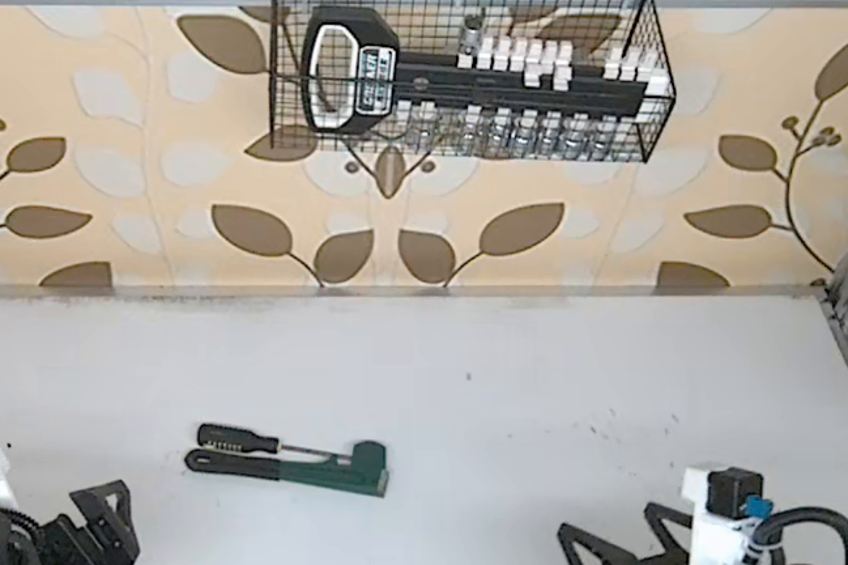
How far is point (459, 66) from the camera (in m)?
0.839
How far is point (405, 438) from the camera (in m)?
1.076
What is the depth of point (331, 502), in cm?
102.6
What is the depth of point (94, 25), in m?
0.988
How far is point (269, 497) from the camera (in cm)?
104.2
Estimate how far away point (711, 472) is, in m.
0.688
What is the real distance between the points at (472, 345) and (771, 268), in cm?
40.1
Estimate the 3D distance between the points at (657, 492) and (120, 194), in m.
0.704
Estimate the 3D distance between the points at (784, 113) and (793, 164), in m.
0.071
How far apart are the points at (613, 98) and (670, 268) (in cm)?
44.8
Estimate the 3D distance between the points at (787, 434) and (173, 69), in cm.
79.1
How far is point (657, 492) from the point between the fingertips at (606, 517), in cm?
28.1
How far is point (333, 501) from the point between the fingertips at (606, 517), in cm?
32.3
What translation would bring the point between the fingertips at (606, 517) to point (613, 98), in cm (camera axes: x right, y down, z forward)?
1.8, -35.8, 4.3
